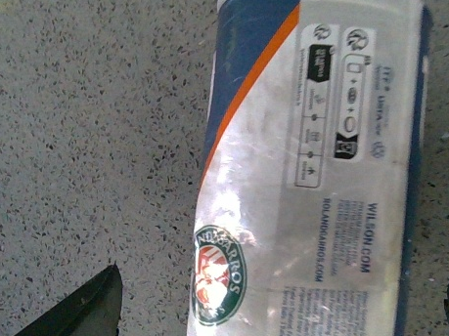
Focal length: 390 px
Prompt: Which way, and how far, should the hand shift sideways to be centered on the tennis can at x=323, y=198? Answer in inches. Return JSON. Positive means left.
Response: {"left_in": -0.4}

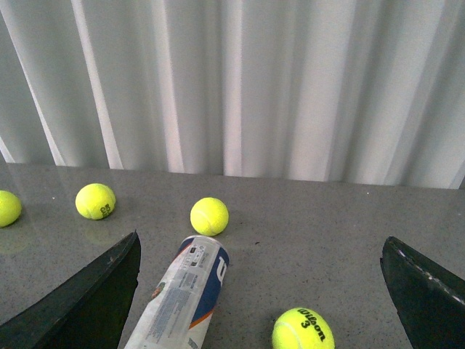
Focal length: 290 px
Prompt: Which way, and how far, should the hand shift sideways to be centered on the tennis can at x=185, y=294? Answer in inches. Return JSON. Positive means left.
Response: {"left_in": 2.4}

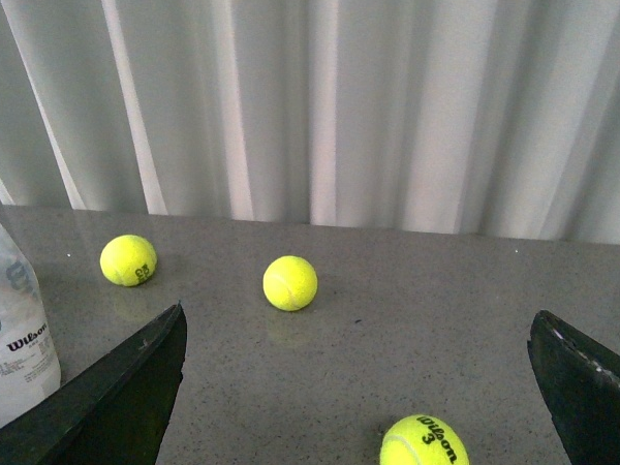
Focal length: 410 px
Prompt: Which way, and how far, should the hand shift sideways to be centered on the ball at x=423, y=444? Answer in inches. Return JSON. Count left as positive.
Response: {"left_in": -2.7}

